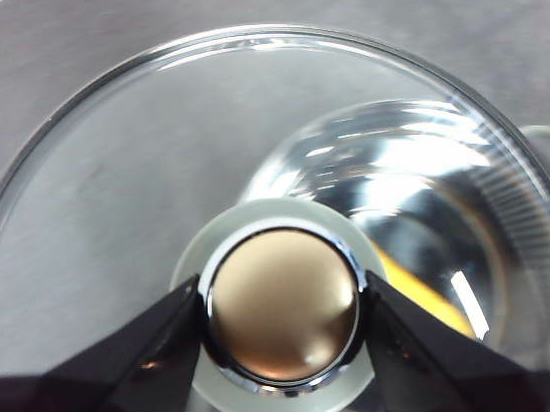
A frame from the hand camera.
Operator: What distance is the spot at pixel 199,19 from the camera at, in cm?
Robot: 48.7 centimeters
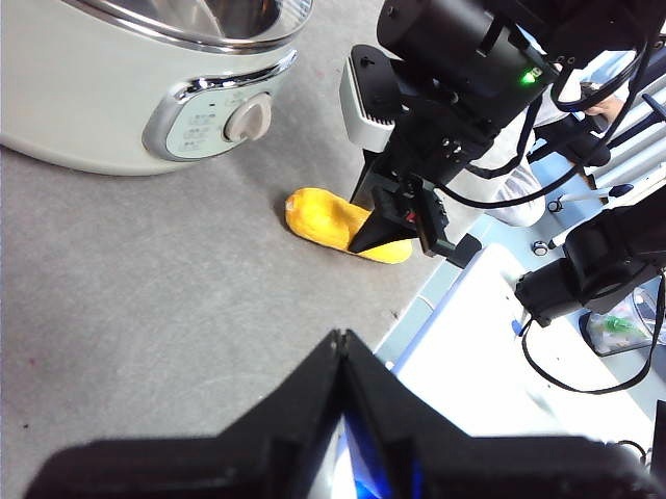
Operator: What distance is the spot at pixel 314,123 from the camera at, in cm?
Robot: 49.0 centimeters
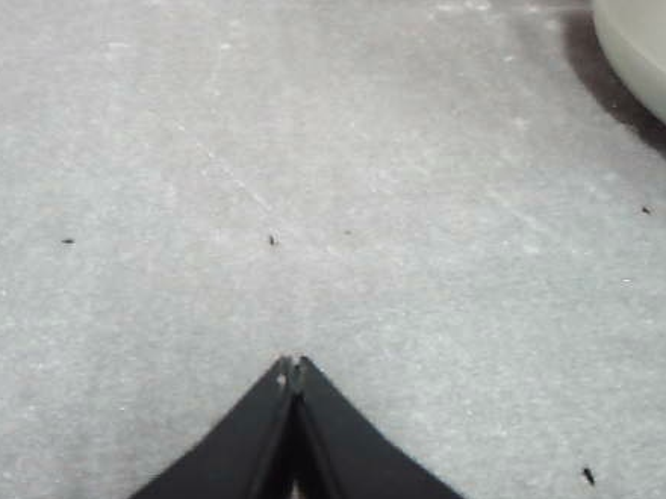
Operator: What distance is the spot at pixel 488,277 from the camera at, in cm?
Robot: 24.5 centimeters
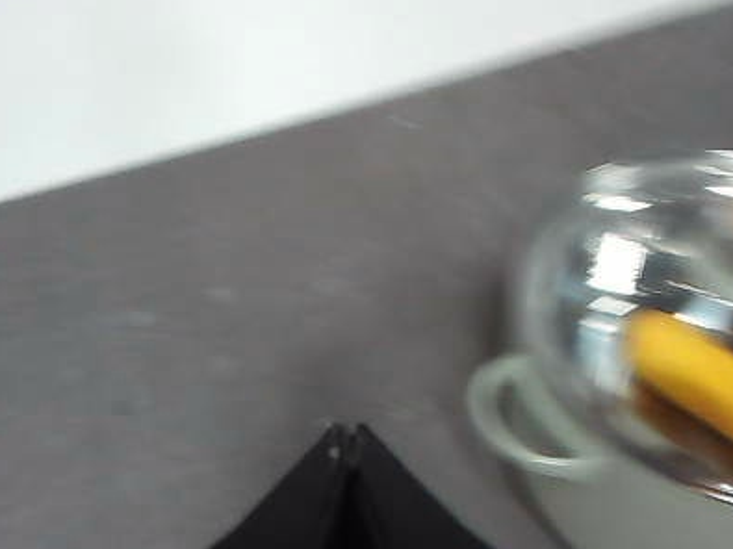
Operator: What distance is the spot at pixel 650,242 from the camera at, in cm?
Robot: 52.2 centimeters
